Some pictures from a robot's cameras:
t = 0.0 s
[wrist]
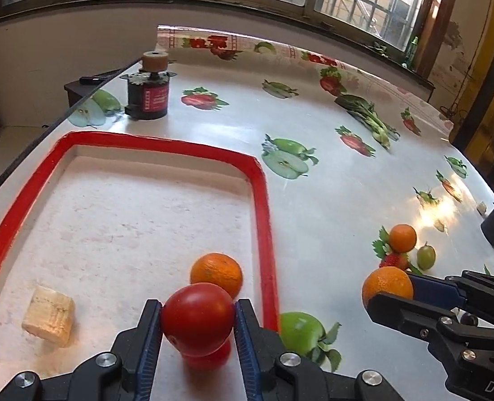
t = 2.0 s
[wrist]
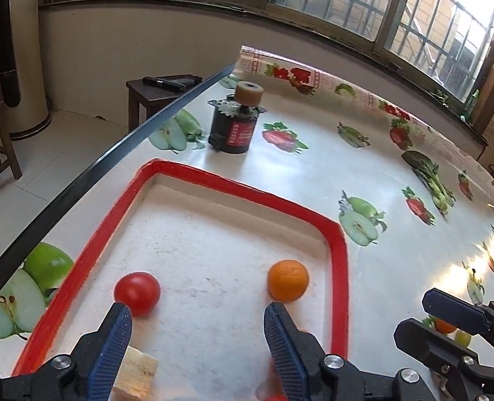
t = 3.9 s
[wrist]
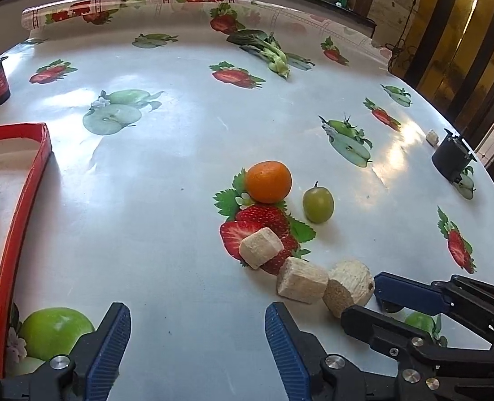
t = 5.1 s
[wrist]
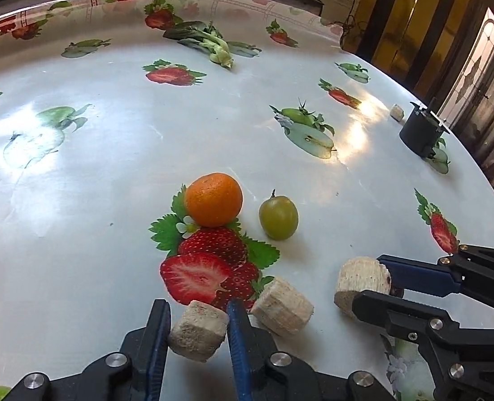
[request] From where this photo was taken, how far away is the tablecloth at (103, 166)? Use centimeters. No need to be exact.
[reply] 18 cm
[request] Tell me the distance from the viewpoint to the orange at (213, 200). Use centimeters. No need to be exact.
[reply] 16 cm
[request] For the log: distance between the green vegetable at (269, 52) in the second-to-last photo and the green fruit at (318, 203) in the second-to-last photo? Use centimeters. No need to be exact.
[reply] 33 cm
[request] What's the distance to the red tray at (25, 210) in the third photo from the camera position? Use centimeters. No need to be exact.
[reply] 14 cm
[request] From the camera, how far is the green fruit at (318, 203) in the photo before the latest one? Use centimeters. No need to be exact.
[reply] 21 cm
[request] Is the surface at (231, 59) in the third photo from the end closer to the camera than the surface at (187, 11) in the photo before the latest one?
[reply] No
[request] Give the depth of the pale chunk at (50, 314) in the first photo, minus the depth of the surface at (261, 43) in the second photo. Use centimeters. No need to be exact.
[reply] -109 cm
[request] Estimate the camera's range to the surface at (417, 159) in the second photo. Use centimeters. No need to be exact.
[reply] 53 cm
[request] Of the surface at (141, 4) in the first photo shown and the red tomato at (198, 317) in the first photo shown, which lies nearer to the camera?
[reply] The red tomato at (198, 317) in the first photo shown
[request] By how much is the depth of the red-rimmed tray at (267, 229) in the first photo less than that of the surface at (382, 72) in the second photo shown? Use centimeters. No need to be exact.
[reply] 91 cm
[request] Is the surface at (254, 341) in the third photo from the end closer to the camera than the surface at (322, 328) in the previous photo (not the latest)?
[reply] No
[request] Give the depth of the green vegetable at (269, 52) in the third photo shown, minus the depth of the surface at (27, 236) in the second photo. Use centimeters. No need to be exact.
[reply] 24 cm
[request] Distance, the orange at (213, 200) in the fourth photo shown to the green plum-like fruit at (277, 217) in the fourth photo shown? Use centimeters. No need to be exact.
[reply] 4 cm
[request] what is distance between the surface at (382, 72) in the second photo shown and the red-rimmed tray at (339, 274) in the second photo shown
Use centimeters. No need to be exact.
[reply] 127 cm
